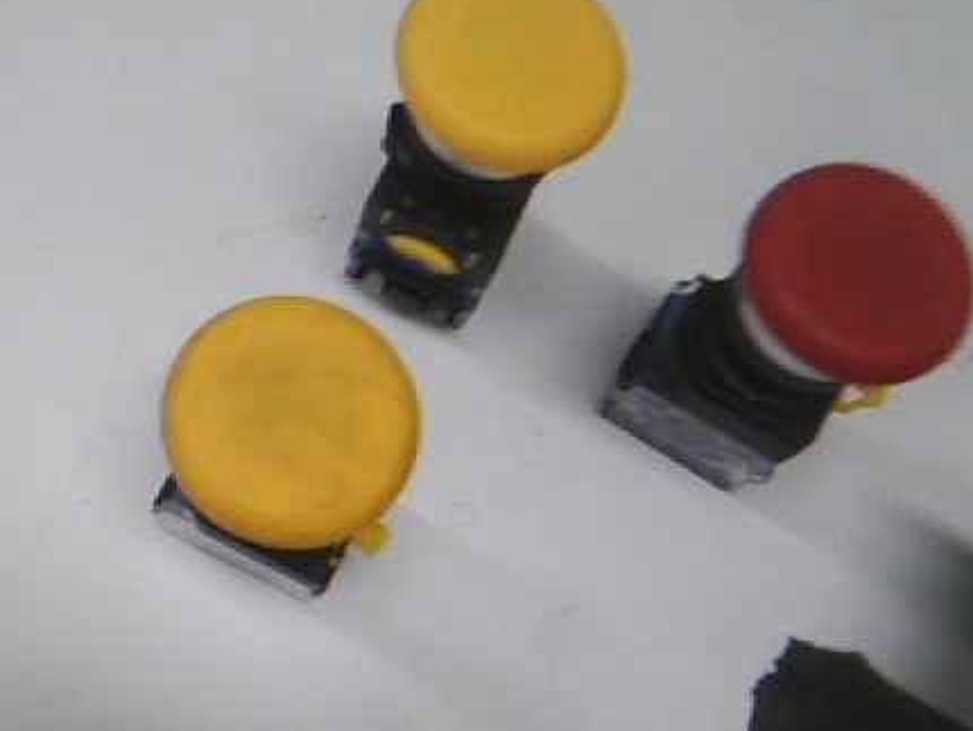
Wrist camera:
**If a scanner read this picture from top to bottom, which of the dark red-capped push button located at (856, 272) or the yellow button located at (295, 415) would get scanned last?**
the yellow button

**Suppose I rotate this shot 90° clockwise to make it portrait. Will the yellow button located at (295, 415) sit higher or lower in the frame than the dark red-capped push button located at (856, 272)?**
higher

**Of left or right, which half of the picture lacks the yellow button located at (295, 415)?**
right

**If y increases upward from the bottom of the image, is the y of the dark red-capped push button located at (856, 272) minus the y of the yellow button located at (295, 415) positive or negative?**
positive

